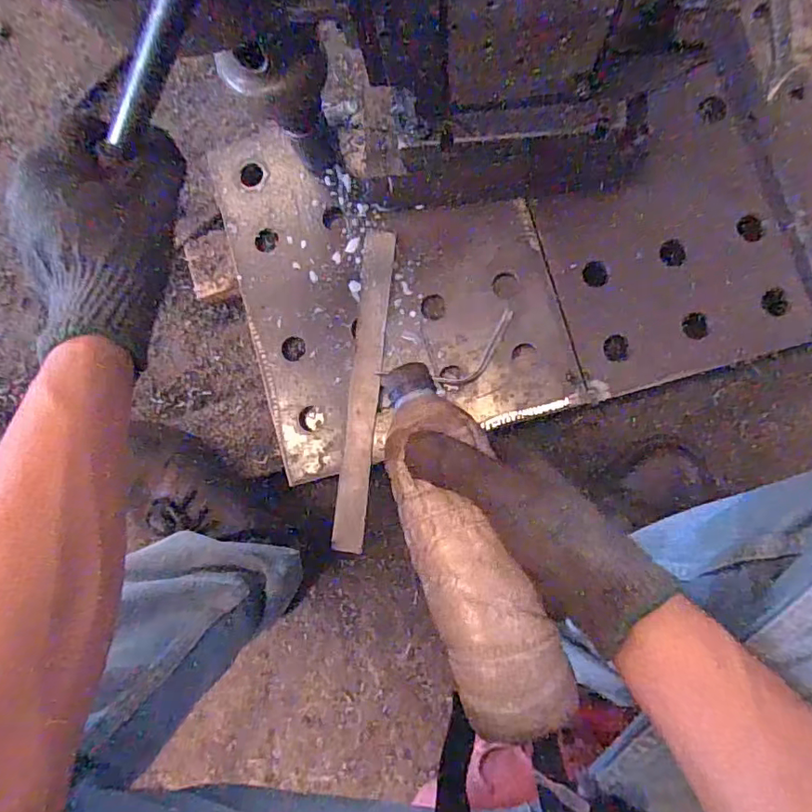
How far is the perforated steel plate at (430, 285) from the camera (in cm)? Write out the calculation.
Edge pixels: (234, 139), (337, 471)
Physical size ≈ 35.1 cm
Apparent size = √((337 − 234)² + (471 − 139)²) = 348 px
Focal length ≈ 550 px
Depth = focal length × physical size / apparent size = 550 × 35.1 / 348 = 55.5 cm
